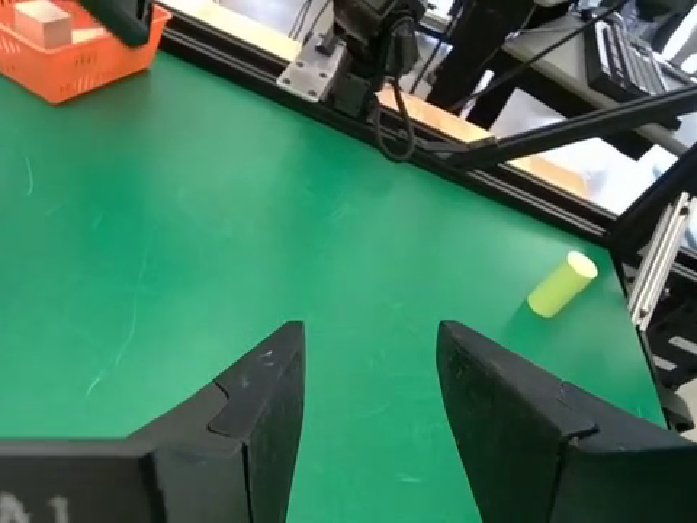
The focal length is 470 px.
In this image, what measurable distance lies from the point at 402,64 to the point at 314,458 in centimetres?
39.8

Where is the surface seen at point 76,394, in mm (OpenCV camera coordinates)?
(-149, 73, 248)

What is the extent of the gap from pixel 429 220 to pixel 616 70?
20.54 inches

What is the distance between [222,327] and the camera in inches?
12.21

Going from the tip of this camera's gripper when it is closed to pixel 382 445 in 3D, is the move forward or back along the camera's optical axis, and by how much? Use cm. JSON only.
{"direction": "forward", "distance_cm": 18.7}

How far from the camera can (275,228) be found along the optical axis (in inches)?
15.40

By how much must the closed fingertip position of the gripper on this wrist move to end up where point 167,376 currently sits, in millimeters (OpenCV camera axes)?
(-113, 49, 164)

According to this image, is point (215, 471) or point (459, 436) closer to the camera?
point (215, 471)

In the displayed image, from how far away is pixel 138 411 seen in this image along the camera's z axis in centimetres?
25.5

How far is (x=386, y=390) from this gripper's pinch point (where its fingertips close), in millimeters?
228

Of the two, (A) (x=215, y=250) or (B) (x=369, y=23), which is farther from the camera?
(B) (x=369, y=23)

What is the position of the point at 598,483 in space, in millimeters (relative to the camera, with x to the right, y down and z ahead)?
(28, 25, 53)

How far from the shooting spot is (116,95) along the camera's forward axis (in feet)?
1.40

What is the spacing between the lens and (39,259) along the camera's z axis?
0.958 feet

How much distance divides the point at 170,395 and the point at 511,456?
0.24 meters

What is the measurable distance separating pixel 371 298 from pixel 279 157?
0.17 m

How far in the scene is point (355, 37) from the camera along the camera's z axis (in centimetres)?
48.6

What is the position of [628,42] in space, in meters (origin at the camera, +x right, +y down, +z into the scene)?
(0.554, -0.434, 0.955)

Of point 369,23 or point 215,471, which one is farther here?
point 369,23

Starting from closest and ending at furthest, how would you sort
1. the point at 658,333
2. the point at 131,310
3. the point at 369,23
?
the point at 131,310 → the point at 369,23 → the point at 658,333

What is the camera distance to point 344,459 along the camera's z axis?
0.28 m

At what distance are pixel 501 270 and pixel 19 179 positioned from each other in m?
0.42

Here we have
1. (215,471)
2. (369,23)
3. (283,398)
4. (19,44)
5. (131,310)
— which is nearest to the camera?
(215,471)

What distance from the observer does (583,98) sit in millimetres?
772

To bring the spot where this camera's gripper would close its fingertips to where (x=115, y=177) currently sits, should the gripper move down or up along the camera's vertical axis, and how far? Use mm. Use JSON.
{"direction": "up", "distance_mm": 86}

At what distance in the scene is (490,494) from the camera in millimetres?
81

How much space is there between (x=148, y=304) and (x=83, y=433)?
0.292ft
